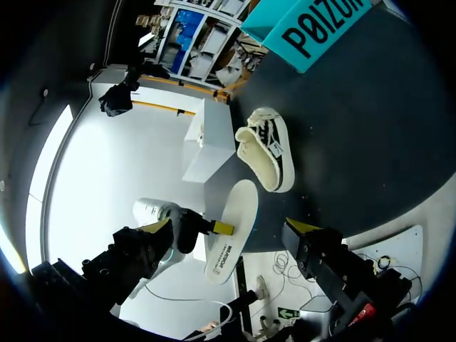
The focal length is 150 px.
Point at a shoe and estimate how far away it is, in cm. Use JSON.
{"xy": [267, 150], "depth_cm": 32.6}
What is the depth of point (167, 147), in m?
1.796
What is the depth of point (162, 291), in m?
1.086
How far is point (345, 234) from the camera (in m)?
0.200
